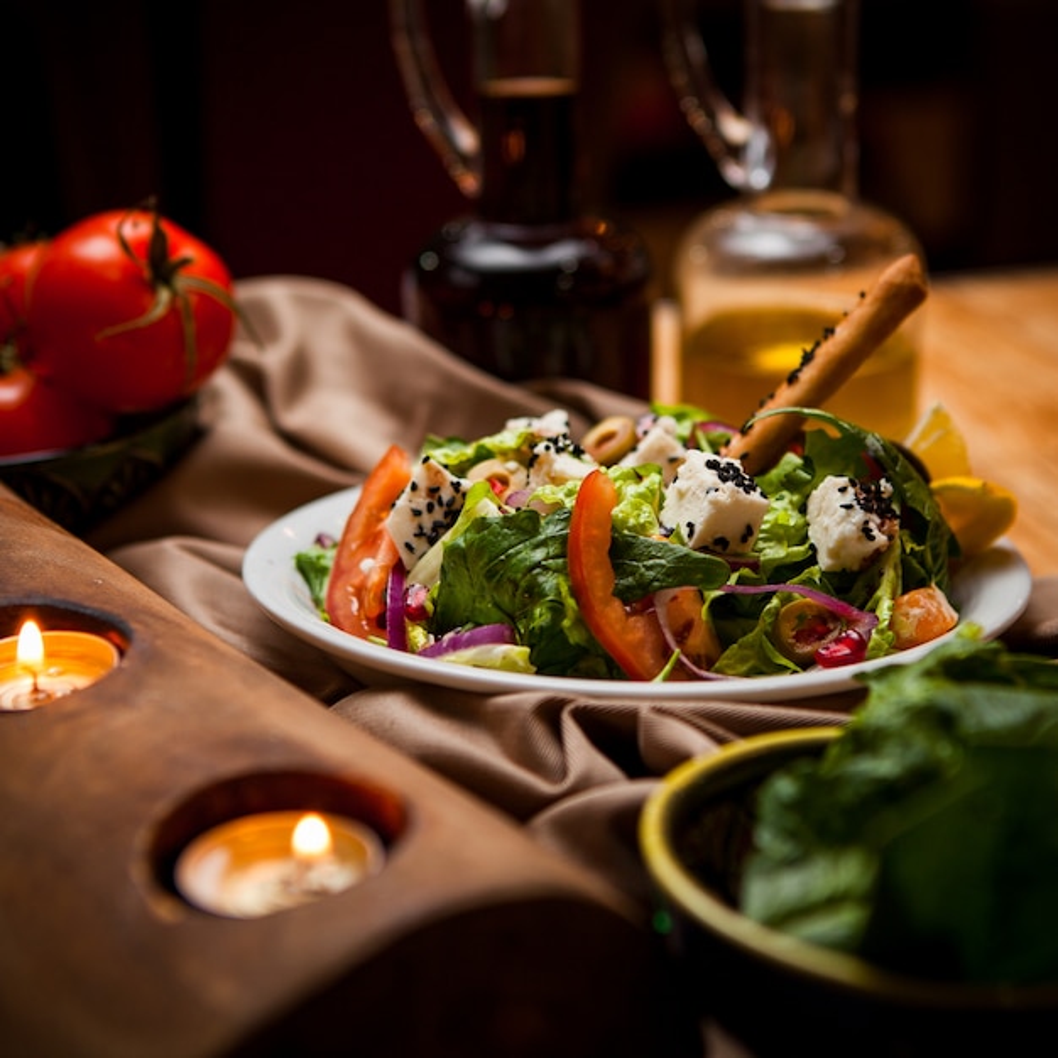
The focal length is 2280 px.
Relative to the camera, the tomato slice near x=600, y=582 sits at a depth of 0.63 meters.
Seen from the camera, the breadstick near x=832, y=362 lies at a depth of 0.71 meters.
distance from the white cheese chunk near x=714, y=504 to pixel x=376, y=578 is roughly 0.11 meters
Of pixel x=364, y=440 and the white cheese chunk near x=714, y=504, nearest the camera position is the white cheese chunk near x=714, y=504.
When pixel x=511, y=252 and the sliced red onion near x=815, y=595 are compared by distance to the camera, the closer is the sliced red onion near x=815, y=595.
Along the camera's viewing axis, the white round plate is 0.62 meters out.
